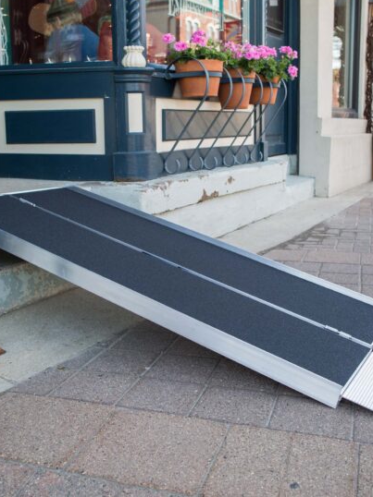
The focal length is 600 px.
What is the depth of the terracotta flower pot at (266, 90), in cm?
563.3
